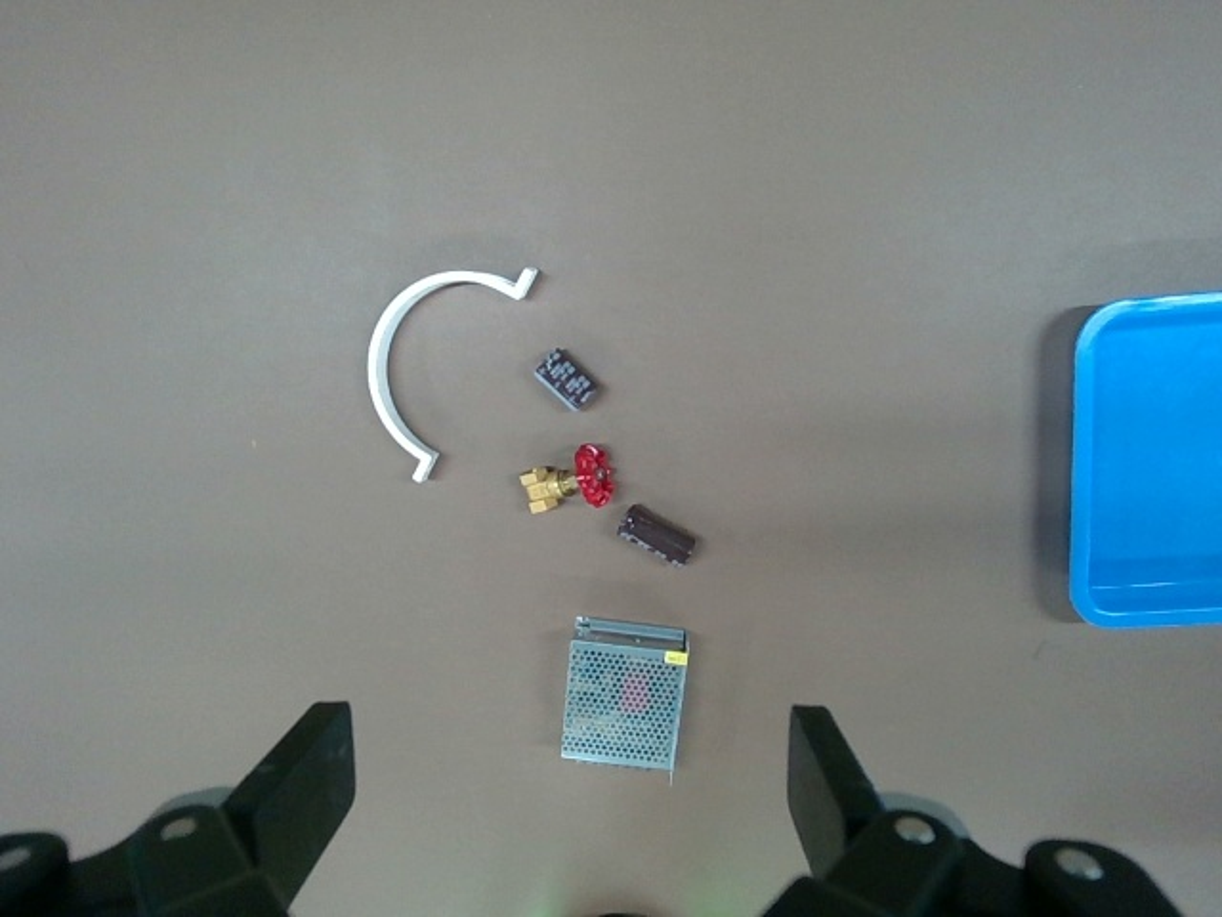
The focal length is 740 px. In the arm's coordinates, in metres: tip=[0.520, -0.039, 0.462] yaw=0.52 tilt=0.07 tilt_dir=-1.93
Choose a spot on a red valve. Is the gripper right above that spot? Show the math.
Red valve: at (596, 476)
Where the gripper would land: (634, 466)
Error right in the picture: about -0.029 m
Error up in the picture: about -0.002 m
Picture right, in the arm's axes = (cos(yaw), sin(yaw)) = (cos(0.52), sin(0.52)) = (0.868, 0.497)
Picture up, in the arm's axes = (-sin(yaw), cos(yaw)) = (-0.497, 0.868)
Move = error right * picture right + error up * picture up = -0.029 * (0.868, 0.497) + (-0.002) * (-0.497, 0.868) = (-0.024, -0.016) m
Goal = tip + move = (0.520, -0.039) + (-0.024, -0.016) = (0.496, -0.055) m
Distance to move = sqrt((-0.024)^2 + (-0.016)^2) = 0.029 m
Lined up (within 0.02 m)? 0.029 >= 0.02, so no
